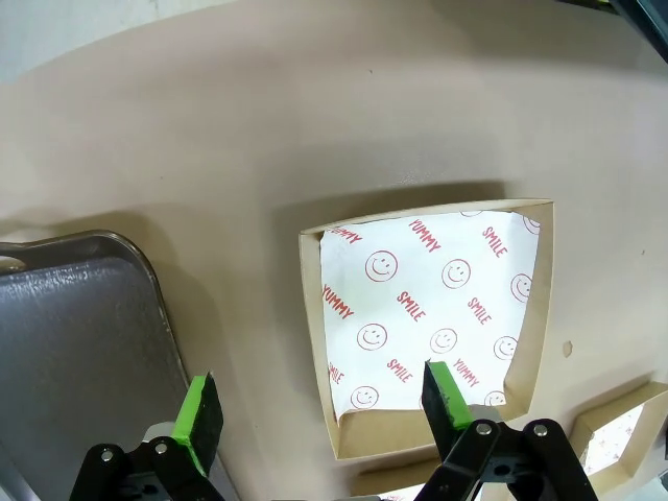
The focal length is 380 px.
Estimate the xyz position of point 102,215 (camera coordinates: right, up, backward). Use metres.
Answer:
(-0.128, 0.024, -0.189)

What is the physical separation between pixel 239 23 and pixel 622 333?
0.364 m

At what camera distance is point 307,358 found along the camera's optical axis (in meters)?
0.225

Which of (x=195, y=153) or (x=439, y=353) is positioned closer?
(x=195, y=153)

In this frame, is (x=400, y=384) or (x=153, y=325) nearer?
(x=153, y=325)

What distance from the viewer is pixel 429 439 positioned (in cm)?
22.1

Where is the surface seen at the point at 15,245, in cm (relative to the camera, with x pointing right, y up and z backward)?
(-17.7, 0.7, -16.3)

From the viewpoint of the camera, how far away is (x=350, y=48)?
0.176 metres

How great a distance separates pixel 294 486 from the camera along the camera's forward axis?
10.26 inches

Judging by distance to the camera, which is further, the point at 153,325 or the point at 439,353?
the point at 439,353

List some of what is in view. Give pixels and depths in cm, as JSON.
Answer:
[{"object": "brown handled tray", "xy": [73, 334], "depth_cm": 20.4}]

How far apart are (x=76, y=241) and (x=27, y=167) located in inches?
2.61

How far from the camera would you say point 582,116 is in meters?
0.196

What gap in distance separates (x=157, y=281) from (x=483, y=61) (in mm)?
219

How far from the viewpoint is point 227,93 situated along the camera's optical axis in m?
0.178

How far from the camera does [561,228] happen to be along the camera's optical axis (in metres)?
0.217

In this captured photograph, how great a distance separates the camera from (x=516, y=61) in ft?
0.602

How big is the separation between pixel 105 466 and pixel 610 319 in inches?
13.15
